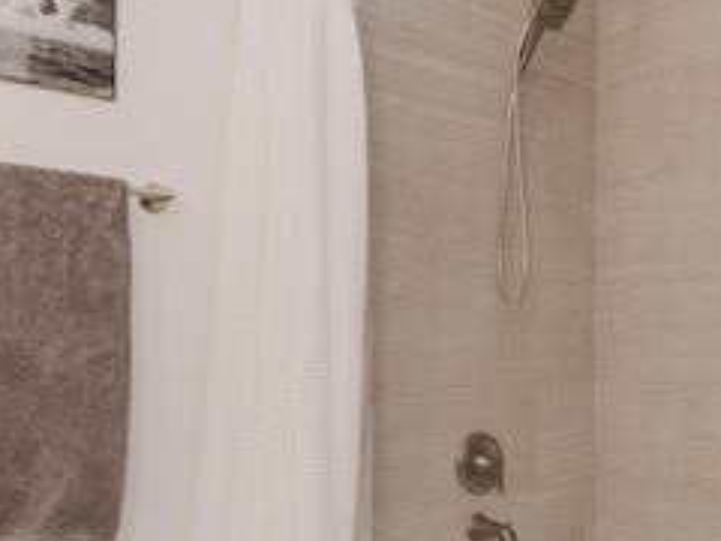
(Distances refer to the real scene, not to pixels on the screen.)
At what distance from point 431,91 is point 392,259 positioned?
1.37 feet

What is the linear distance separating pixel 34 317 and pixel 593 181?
142cm

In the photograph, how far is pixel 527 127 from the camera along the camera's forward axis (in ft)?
7.48

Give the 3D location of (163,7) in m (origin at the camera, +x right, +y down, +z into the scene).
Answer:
(-0.34, -0.48, 1.88)

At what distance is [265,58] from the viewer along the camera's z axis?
1836 millimetres

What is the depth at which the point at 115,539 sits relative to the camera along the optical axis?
1.69 m

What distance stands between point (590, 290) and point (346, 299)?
933 mm

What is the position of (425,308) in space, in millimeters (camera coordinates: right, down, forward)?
(161, 90, 2095)

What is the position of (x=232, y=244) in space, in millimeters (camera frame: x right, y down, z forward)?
(-221, -40, 1803)

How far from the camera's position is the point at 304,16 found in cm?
176

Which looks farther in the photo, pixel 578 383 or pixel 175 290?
pixel 578 383

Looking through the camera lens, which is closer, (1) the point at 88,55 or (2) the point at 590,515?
(1) the point at 88,55

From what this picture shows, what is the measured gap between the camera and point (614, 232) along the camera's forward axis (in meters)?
2.32

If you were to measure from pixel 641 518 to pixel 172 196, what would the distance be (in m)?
1.36

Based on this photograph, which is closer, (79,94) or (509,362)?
(79,94)

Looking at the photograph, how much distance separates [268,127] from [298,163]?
125 millimetres

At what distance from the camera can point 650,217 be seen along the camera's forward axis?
7.29ft

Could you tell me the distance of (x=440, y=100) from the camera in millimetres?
2167

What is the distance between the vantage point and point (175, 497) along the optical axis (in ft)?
5.95

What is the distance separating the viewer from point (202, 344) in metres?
1.86

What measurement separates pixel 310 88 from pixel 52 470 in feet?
2.61
